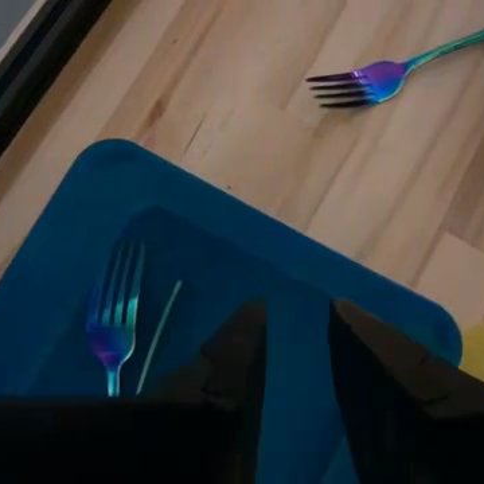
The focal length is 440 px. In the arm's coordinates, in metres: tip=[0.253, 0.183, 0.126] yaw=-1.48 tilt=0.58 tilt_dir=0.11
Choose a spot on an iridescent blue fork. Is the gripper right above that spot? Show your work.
Iridescent blue fork: at (359, 88)
Where the gripper would land: (290, 336)
Gap right in the picture ≈ 0.044 m
Gap up in the picture ≈ 0.149 m
Picture right, in the arm's axes = (cos(yaw), sin(yaw)) = (cos(-1.48), sin(-1.48)) = (0.091, -0.996)
Picture up, in the arm's axes = (-sin(yaw), cos(yaw)) = (0.996, 0.091)
Move = gap right * picture right + gap up * picture up = 0.044 * (0.091, -0.996) + 0.149 * (0.996, 0.091) = (0.152, -0.030) m
Goal = tip + move = (0.253, 0.183) + (0.152, -0.030) = (0.405, 0.153) m
Length of the move = sqrt(0.152^2 + (-0.030)^2) = 0.155 m
Lined up (within 0.02 m)? 0.155 >= 0.02, so no
